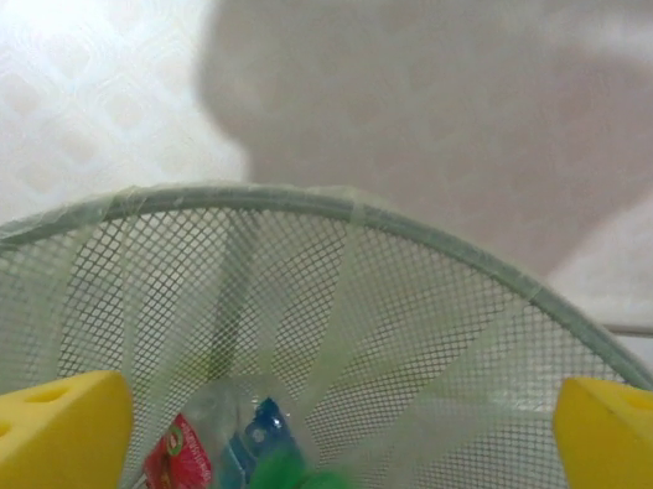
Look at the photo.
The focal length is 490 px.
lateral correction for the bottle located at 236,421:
Left.
